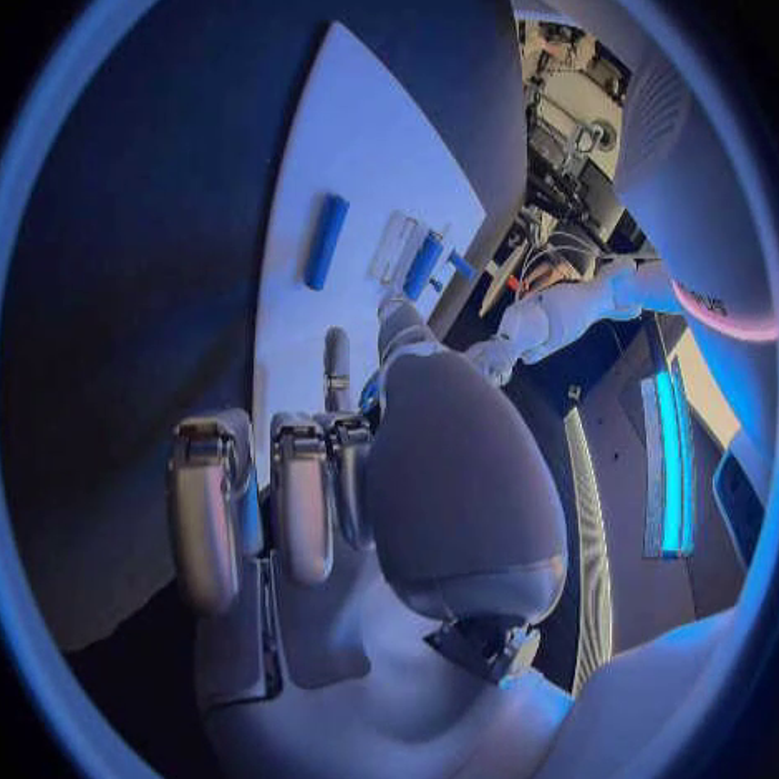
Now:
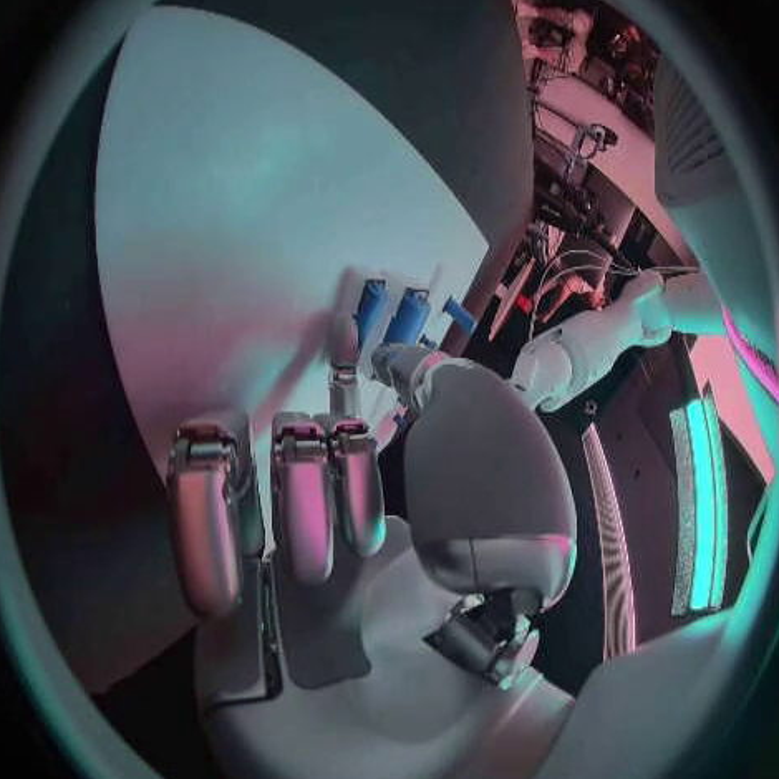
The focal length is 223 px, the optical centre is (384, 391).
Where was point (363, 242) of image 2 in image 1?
[409, 189]
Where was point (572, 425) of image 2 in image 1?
[555, 405]
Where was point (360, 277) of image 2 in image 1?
[403, 214]
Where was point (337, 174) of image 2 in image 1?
[404, 145]
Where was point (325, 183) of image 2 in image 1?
[398, 148]
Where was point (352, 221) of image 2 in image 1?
[406, 174]
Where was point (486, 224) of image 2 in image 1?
[484, 196]
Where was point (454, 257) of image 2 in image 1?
[459, 217]
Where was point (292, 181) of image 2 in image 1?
[385, 142]
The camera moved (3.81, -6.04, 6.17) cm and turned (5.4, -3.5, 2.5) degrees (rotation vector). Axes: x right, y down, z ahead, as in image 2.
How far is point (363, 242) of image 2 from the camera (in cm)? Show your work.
Same point in image 1: (409, 189)
Lens distortion: too large to triangulate
Depth ≈ 11.7 cm
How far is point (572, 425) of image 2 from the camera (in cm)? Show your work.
Same point in image 1: (555, 405)
Lens distortion: too large to triangulate
Depth ≈ 223.0 cm
